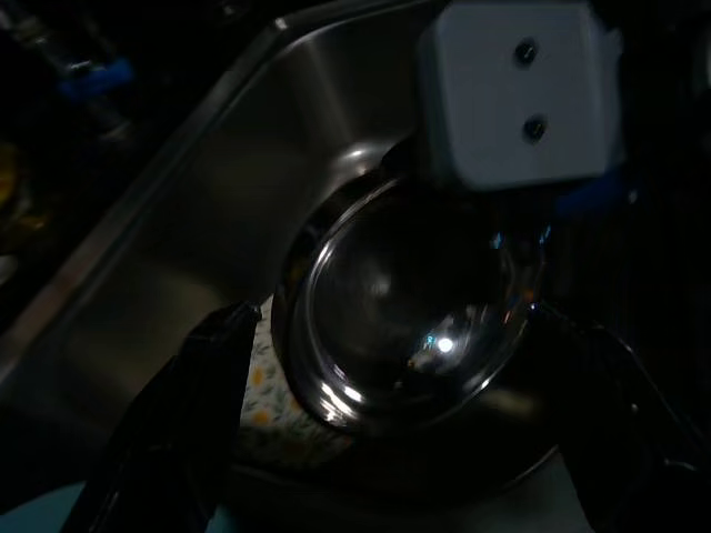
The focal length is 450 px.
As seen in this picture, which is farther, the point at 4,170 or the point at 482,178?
the point at 4,170

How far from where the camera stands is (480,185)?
4.05 inches

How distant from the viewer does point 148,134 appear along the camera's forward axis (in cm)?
42.3

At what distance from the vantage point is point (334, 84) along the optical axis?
1.813ft

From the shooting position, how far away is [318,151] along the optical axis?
577 mm

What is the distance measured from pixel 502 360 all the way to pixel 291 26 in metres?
0.50

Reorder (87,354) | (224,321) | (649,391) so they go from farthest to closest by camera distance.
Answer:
(87,354) > (224,321) > (649,391)

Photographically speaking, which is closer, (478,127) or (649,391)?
(649,391)

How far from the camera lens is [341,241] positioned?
0.533ft

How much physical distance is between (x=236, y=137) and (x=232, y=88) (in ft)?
0.17

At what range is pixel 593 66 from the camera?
0.10 m

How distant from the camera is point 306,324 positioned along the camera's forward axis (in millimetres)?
163

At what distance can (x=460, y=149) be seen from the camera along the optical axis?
0.329ft

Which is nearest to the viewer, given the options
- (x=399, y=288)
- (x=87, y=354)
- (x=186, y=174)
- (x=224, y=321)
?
(x=224, y=321)

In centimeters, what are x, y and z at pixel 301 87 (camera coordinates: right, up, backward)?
(-7.2, 21.1, -54.4)

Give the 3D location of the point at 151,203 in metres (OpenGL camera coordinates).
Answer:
(-0.187, 0.052, -0.400)

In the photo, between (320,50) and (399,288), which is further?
(320,50)

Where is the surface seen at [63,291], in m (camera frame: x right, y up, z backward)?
(-0.221, -0.022, -0.332)

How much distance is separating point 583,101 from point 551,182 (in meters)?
0.02

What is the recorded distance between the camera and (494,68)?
100 mm

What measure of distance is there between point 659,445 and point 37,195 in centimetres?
44.4

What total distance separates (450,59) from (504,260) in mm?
88

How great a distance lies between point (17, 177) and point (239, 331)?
37.9 centimetres
